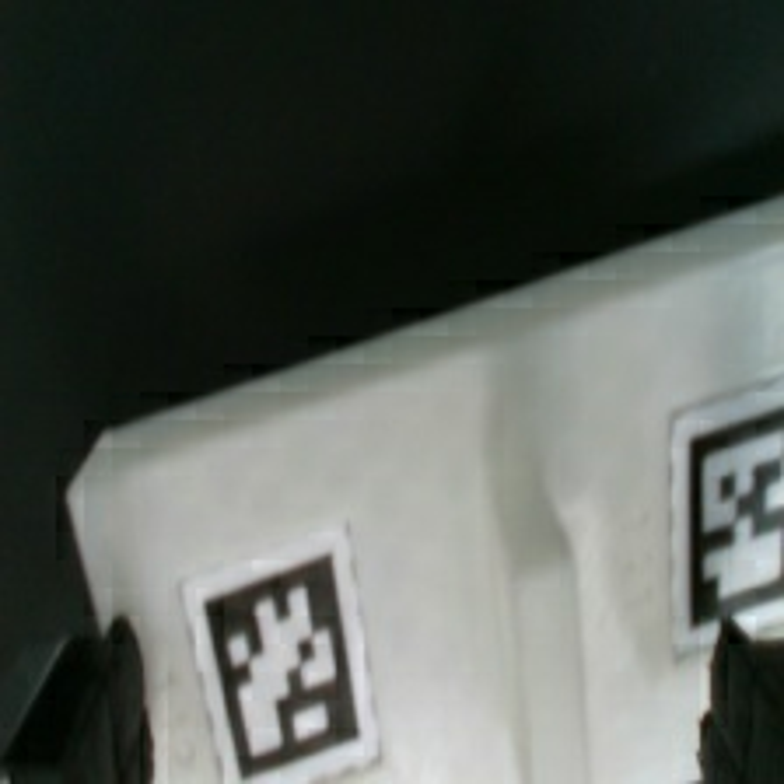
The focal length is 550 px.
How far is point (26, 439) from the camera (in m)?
0.091
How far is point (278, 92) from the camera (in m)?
0.084
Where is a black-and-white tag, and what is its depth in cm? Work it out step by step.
Pixel: (281, 656)
Edge pixels: (203, 679), (361, 647)
Size in the image = √((361 - 203)² + (679 - 647)²) = 161 px
Physical size ≈ 2.5 cm
Depth = focal length × physical size / size in the image = 550 × 2.5 / 161 = 8.5 cm
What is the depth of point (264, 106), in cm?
8.4
